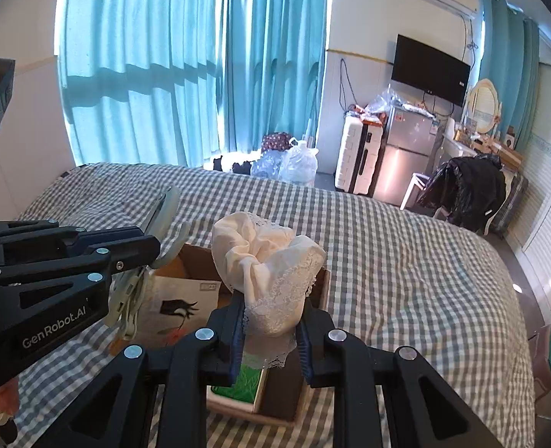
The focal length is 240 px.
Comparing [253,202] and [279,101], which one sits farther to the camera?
[279,101]

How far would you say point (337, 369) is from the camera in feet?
0.206

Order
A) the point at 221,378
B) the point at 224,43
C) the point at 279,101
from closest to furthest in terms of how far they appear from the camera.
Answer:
the point at 221,378
the point at 224,43
the point at 279,101

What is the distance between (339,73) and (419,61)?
719 mm

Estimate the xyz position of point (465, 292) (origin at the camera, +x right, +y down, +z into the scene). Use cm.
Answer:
(36.5, 12.9, 32.8)

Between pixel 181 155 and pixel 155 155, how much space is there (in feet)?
0.886

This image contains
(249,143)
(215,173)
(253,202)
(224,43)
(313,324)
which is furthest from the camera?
(249,143)

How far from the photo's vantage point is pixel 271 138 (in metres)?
2.128

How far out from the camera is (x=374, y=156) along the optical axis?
5.291 feet

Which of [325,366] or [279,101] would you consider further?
[279,101]

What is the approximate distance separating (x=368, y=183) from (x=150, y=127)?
1608 mm

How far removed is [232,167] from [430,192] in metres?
1.636

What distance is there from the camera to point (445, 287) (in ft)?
1.209

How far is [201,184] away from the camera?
22.56 inches

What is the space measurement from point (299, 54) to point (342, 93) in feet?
1.744

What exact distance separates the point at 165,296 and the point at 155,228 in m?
0.099

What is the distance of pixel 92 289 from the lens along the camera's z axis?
0.067 metres

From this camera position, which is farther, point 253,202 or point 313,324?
point 253,202

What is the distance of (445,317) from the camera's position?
0.300 metres

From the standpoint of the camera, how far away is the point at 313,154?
5.447 ft

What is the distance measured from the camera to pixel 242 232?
128mm

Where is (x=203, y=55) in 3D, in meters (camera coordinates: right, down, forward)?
(-0.566, -1.361, 1.483)

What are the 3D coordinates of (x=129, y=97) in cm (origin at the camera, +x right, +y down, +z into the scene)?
(-76.4, -67.0, 93.8)
